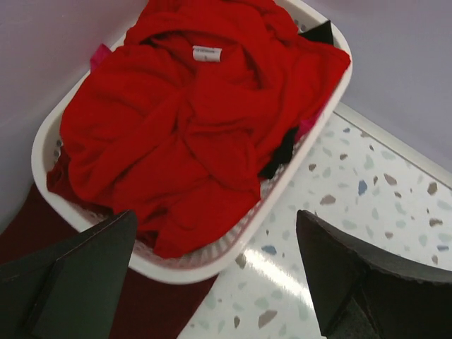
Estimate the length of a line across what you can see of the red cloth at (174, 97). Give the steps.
True span ≈ 18.7 cm
Edge pixels: (112, 53), (265, 163)
Span in the image = √((265 − 112)² + (163 − 53)²) = 188 px
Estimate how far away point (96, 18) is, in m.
0.26
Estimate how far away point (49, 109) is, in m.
0.28
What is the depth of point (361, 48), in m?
0.33
